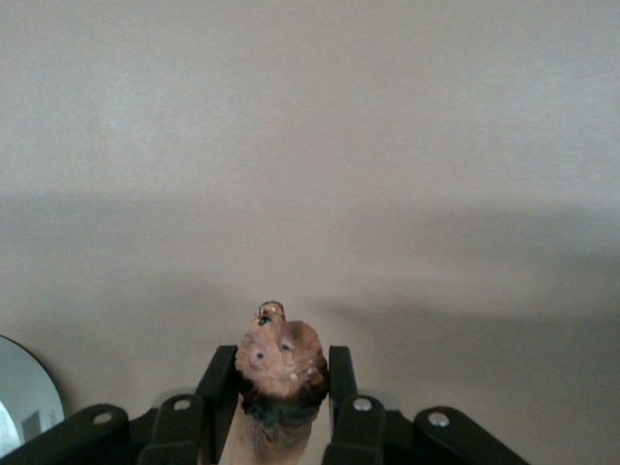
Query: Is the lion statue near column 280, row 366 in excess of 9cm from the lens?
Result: yes
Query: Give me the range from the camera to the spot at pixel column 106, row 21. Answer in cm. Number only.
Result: 24.2
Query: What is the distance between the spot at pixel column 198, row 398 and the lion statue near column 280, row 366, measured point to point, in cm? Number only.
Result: 2.8
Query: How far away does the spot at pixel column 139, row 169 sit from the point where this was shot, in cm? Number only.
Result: 25.3
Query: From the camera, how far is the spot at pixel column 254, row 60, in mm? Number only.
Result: 239
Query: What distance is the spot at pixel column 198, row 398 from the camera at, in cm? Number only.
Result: 12.1
